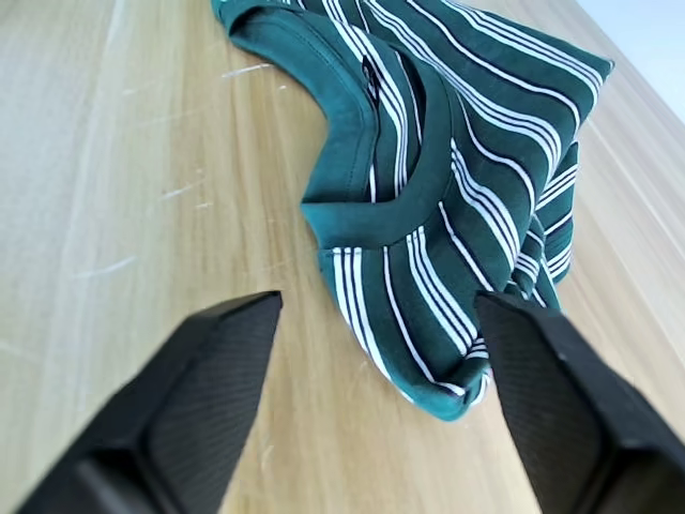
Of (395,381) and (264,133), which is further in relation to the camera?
(264,133)

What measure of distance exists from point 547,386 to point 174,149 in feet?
0.599

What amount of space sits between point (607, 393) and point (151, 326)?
13.9 cm

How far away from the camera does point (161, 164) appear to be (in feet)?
0.516

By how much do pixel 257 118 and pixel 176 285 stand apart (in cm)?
11.2

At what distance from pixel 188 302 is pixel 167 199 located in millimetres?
53

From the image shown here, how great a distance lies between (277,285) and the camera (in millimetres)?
147

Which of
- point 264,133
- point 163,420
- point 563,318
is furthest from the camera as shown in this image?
point 264,133

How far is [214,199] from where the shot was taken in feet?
0.519

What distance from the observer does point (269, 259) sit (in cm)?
15.2

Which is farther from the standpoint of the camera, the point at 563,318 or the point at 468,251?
the point at 468,251

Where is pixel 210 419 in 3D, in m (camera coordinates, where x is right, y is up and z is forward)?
(-0.026, -0.027, 0.061)

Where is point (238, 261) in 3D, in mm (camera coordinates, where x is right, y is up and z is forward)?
(-51, 6, 147)

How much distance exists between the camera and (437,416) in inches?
5.53

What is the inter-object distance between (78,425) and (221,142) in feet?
0.459

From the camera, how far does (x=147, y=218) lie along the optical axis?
143 mm

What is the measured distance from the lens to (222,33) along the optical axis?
8.37 inches

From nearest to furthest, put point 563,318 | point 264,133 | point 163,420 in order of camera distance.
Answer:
point 163,420, point 563,318, point 264,133

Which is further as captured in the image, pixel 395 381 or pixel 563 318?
pixel 395 381

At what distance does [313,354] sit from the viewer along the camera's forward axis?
13.9cm

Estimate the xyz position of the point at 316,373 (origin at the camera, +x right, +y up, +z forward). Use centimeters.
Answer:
(-1.4, -4.2, 13.7)

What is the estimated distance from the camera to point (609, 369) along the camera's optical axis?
0.061 metres
